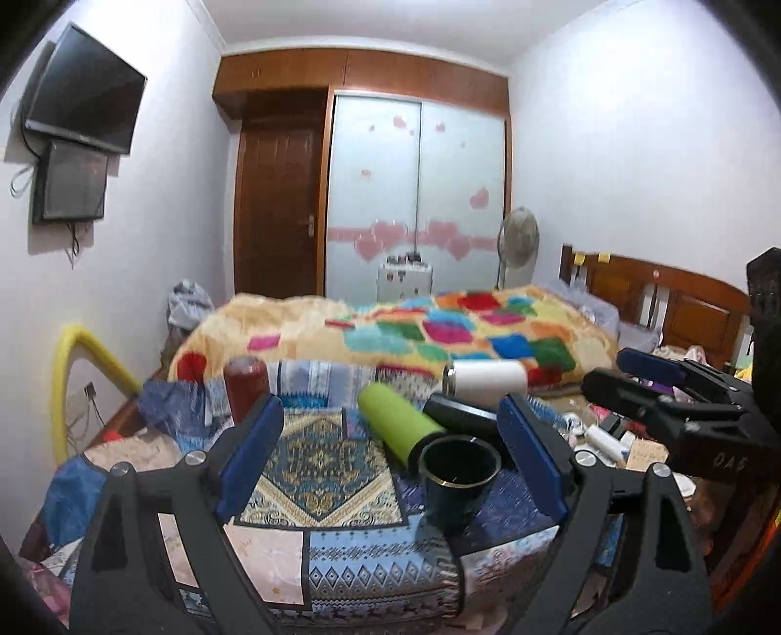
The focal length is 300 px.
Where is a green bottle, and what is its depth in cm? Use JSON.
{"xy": [398, 423], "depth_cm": 36.1}
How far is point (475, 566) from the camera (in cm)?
19.6
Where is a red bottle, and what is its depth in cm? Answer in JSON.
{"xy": [245, 386], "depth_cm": 32.8}
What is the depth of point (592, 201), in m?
1.380
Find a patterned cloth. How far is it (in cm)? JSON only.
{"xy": [318, 469], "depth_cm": 33.6}
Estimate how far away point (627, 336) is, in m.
1.056
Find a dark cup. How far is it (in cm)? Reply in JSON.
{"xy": [459, 476], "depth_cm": 27.6}
